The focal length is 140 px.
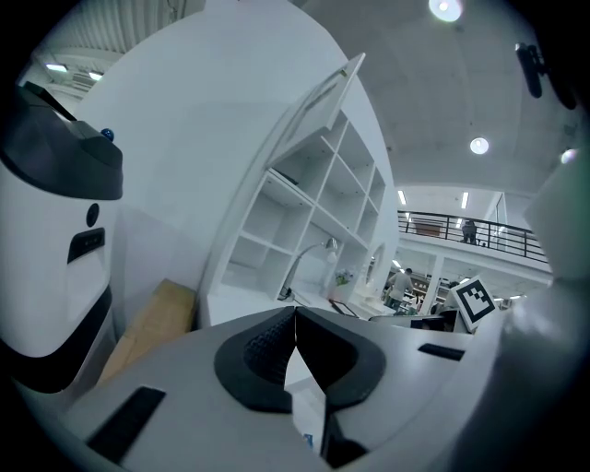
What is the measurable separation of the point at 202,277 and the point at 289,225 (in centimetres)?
51.3

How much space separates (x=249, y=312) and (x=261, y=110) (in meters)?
1.023

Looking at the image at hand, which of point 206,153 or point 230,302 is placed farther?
point 206,153

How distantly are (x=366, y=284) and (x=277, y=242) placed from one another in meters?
1.482

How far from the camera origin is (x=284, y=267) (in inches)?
24.71

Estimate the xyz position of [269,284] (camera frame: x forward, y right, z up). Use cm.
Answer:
(66.4, -11.7, -23.6)

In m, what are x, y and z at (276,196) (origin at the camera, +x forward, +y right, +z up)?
(0.697, -0.089, 0.205)

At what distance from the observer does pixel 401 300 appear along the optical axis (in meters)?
3.065

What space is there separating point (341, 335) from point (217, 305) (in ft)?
1.528

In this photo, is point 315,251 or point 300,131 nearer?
point 300,131

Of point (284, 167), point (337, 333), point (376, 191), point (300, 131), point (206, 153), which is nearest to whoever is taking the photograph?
point (337, 333)

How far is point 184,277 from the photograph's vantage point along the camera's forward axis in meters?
0.568

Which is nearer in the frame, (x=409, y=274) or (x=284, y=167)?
(x=284, y=167)

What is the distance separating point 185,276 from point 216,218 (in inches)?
12.69

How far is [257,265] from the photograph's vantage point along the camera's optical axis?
0.778 meters

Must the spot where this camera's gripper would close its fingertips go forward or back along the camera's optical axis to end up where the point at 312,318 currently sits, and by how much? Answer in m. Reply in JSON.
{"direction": "back", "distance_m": 0.025}

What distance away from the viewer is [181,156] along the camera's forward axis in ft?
1.574

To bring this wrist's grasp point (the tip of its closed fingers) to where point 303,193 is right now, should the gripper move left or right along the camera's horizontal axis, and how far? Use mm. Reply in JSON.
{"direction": "right", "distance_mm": 37}

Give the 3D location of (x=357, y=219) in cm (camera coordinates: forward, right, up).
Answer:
(89.0, 43.1, 11.4)

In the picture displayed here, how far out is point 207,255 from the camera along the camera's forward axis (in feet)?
2.047

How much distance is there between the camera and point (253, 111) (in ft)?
2.001

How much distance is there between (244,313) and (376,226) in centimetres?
111.8

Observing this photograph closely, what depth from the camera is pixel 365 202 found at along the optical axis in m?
0.905

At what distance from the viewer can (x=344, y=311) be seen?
2.792 ft

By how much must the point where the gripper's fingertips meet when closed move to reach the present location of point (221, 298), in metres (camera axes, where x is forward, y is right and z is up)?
(0.340, -0.267, -0.170)

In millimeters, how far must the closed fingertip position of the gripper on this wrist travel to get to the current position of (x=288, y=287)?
681

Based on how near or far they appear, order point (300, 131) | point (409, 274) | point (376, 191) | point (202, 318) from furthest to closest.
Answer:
1. point (409, 274)
2. point (376, 191)
3. point (202, 318)
4. point (300, 131)
